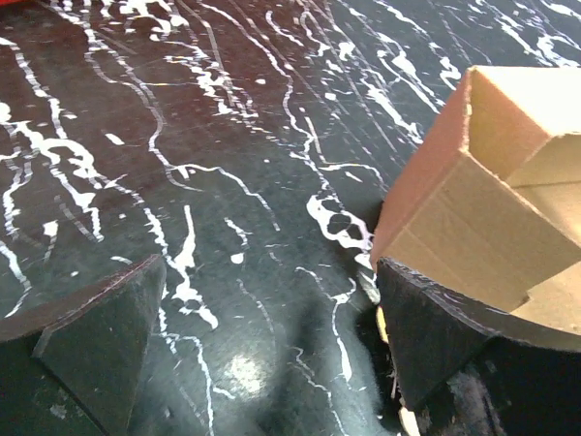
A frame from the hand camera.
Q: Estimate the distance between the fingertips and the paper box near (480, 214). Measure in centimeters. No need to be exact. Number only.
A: 8
